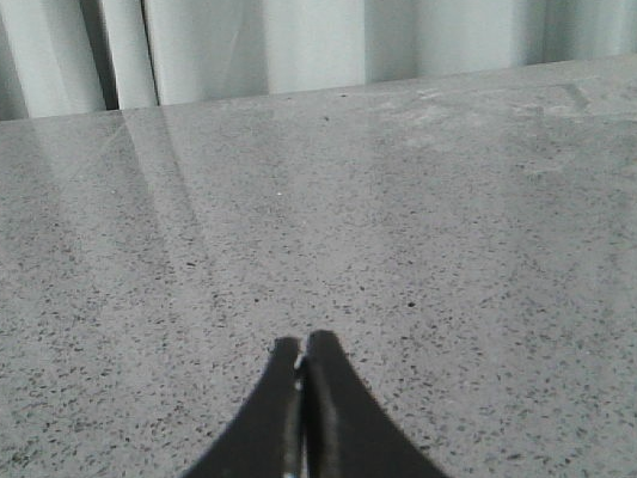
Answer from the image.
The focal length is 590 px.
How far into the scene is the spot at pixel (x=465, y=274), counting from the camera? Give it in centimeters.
29.3
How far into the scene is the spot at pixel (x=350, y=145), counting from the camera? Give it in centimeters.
47.6
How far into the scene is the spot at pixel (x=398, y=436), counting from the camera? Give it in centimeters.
7.9
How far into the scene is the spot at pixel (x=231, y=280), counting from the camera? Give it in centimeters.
30.8
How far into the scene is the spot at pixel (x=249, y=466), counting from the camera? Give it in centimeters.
7.1
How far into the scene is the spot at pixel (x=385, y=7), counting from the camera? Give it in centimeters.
61.5
